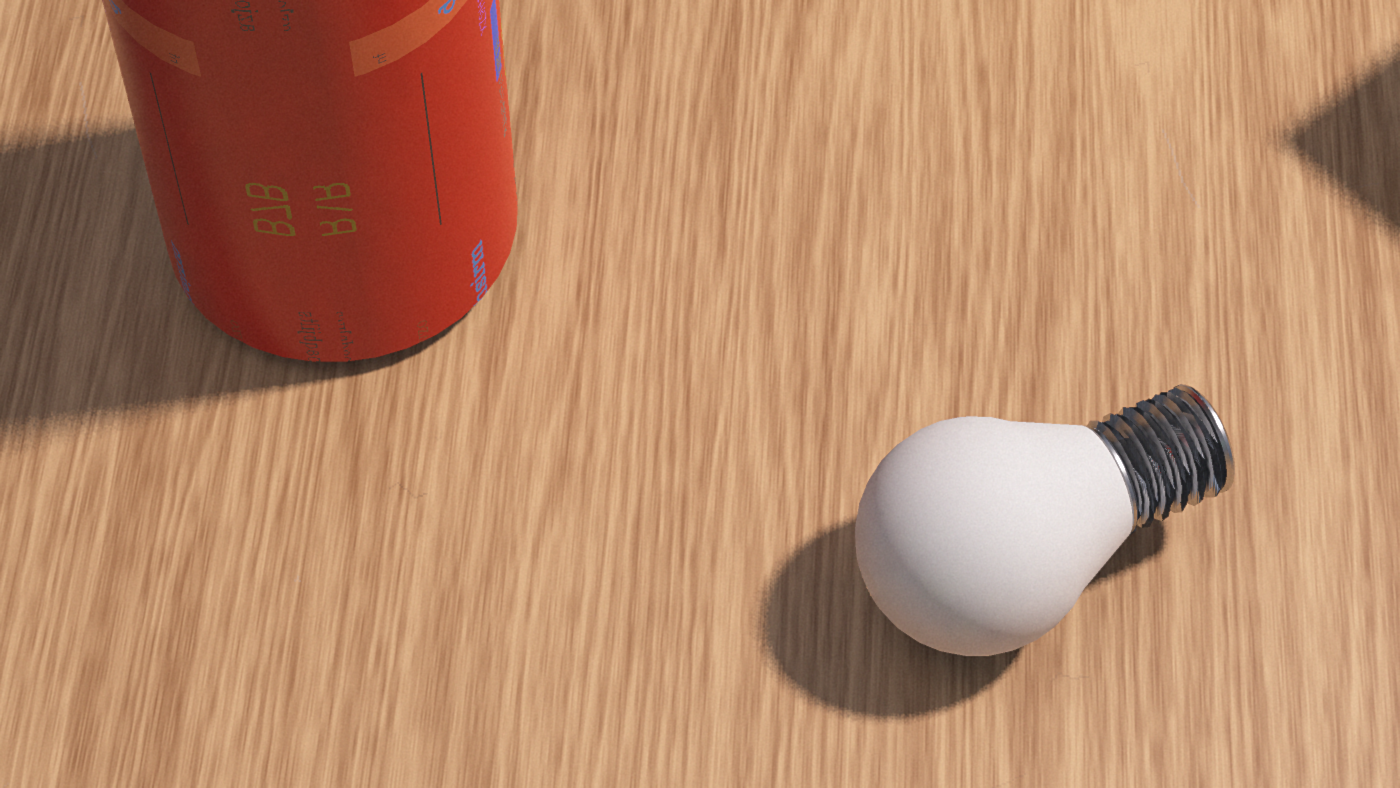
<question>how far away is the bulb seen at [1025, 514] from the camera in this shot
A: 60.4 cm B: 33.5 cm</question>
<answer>A</answer>
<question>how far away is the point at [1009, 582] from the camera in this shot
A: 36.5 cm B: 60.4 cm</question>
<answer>B</answer>
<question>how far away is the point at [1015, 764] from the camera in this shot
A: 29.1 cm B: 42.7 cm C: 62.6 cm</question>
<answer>C</answer>
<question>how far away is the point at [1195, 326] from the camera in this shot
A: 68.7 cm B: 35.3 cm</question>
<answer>A</answer>
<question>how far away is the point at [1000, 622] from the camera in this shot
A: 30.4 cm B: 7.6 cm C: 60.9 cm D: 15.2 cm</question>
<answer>C</answer>
